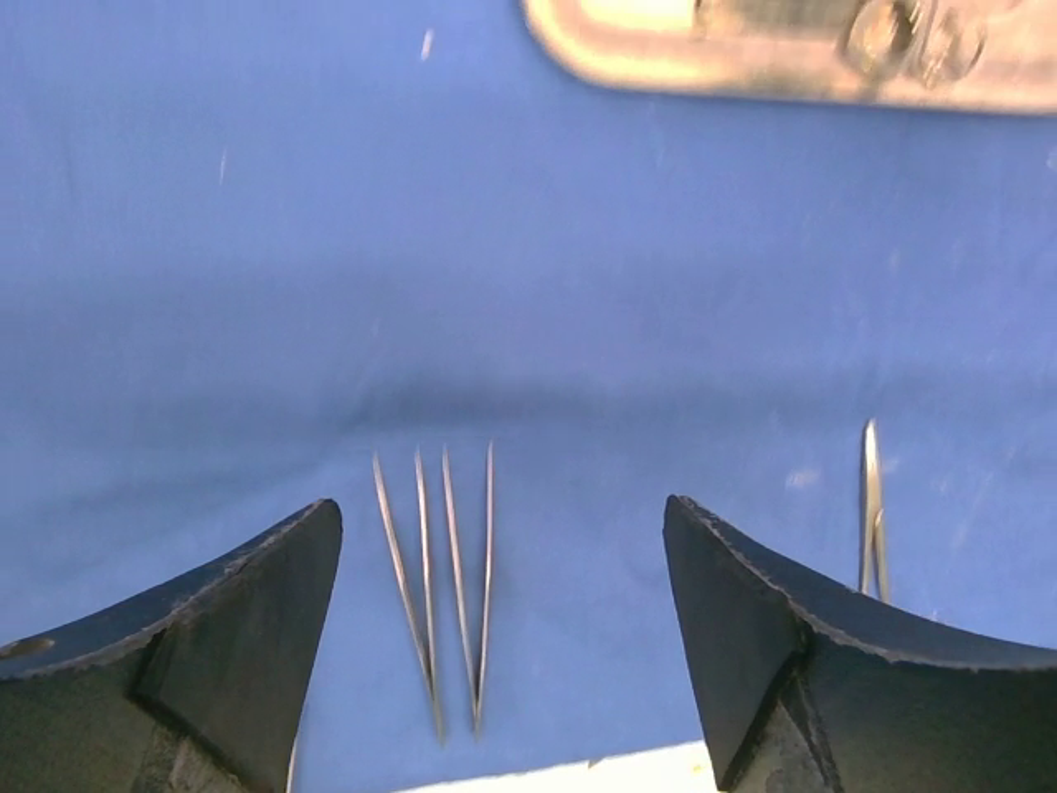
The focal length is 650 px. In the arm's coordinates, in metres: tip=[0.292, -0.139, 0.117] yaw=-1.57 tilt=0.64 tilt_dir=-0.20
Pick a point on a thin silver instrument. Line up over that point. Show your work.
Thin silver instrument: pixel (876, 554)
Where the gripper would land: (475, 411)
Offset right in the image ≈ 0.181 m
Offset up in the image ≈ -0.073 m
Image right, in the arm's axes = (cos(yaw), sin(yaw)) = (cos(-1.57), sin(-1.57)) = (0.001, -1.000)
Image up, in the arm's axes = (-sin(yaw), cos(yaw)) = (1.000, 0.001)
Move = offset right * image right + offset up * image up = 0.181 * (0.001, -1.000) + (-0.073) * (1.000, 0.001) = (-0.073, -0.181) m
Target = tip + move = (0.292, -0.139) + (-0.073, -0.181) = (0.219, -0.320) m
Length of the move = sqrt((-0.073)^2 + (-0.181)^2) = 0.195 m
Lined up already (within 0.02 m)? 0.195 >= 0.02, so no
